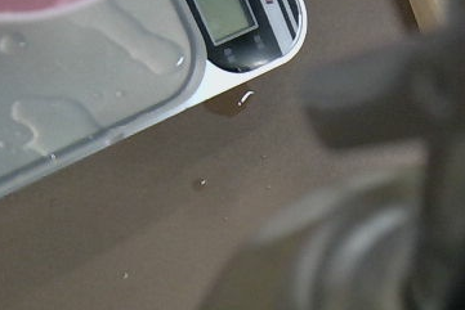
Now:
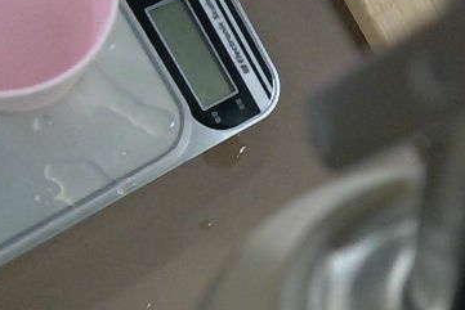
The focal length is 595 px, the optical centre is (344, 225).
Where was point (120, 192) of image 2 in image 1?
[106, 142]
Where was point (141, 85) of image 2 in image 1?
[145, 6]
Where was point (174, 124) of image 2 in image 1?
[183, 61]
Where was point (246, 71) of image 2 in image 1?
[269, 1]
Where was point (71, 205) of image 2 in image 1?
[46, 156]
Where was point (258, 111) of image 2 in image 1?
[279, 53]
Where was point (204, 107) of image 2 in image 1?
[216, 41]
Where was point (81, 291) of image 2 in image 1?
[43, 256]
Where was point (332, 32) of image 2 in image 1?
out of view
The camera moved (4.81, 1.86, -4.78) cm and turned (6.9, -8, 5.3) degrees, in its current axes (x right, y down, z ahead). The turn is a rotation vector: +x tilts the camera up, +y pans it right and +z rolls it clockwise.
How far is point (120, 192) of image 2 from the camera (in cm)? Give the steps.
Same point in image 1: (106, 142)
Lens distortion: small
Corrected for the turn = (106, 142) rotated by (-6.9, 8, -5.3) degrees = (196, 234)
Parallax in x = 196 − 120 = 76 px
Pixels from centre = 196 − 344 = -148 px
Depth = (focal length × move right − pixels from centre × move ahead) ÷ parallax = (595 × 4.81 − (-148) × (-4.78)) ÷ 76 = (2861.95 − 707.44) ÷ 76 = 2154.51 ÷ 76 = 28.3 cm
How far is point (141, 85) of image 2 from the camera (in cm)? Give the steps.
Same point in image 1: (145, 6)
Lens distortion: small
Corrected for the turn = (145, 6) rotated by (-6.9, 8, -5.3) degrees = (224, 105)
Parallax in x = 224 − 141 = 83 px
Pixels from centre = 224 − 344 = -120 px
Depth = (focal length × move right − pixels from centre × move ahead) ÷ parallax = (595 × 4.81 − (-120) × (-4.78)) ÷ 83 = (2861.95 − 573.6) ÷ 83 = 2288.35 ÷ 83 = 27.6 cm
